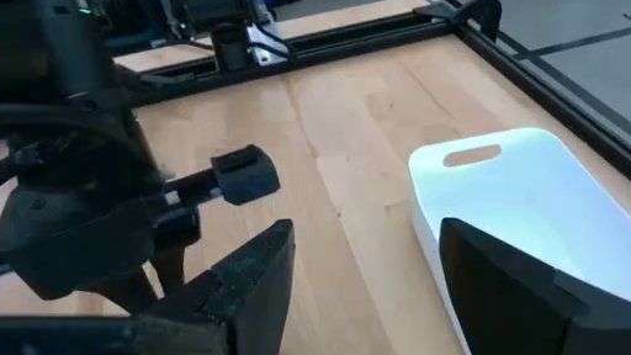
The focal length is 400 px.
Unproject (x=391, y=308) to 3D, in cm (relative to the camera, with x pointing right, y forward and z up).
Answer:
(6.3, 33.1, -10.8)

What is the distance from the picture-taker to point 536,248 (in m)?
0.351

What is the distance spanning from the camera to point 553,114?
0.476 meters

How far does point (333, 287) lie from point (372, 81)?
325 mm

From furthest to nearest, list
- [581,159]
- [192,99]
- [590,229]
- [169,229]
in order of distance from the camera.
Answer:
[192,99] → [581,159] → [590,229] → [169,229]

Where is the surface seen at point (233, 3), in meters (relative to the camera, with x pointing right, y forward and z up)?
(-0.108, 0.528, 0.232)

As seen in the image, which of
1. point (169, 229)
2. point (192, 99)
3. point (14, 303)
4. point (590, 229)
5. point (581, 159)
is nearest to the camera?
point (169, 229)

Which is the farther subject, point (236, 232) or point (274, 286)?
point (236, 232)

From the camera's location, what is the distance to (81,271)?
17.3 cm

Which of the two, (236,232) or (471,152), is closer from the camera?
(471,152)

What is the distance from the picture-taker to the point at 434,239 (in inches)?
12.39

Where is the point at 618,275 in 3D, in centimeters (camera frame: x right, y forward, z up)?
(23.0, 29.7, -7.5)

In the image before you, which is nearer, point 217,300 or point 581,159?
point 217,300

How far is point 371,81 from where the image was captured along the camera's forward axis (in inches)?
22.37

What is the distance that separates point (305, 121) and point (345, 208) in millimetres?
159

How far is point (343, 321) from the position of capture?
0.328 m

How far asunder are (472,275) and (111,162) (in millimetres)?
155

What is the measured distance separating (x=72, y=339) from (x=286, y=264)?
0.060 meters

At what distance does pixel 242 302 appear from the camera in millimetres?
64

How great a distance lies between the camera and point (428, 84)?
21.74 inches

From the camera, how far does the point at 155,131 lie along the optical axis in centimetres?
53.7

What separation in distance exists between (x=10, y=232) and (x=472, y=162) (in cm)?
34.6

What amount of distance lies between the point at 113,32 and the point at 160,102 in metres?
2.263
